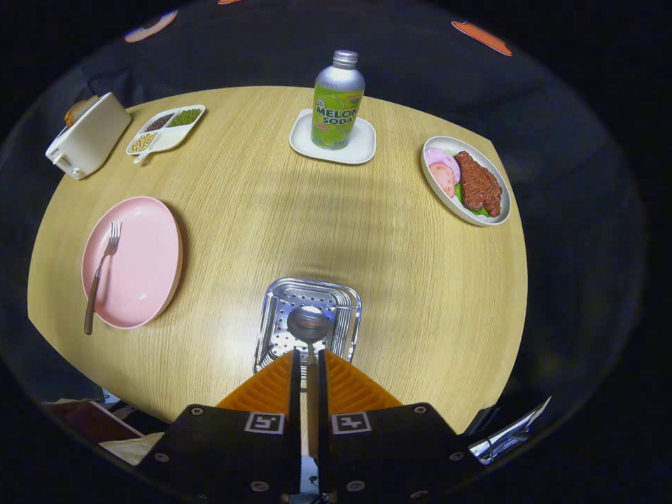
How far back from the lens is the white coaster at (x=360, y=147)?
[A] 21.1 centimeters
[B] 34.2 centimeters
[B]

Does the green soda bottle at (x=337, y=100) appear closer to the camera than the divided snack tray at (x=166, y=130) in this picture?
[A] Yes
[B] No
[A]

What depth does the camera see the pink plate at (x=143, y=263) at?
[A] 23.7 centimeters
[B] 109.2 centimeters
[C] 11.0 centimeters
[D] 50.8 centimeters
[A]

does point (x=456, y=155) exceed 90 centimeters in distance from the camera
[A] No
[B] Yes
[A]

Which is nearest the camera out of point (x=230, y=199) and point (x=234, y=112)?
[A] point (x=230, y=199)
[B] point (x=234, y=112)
[A]

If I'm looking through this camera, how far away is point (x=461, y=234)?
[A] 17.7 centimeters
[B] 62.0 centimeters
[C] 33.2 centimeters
[C]

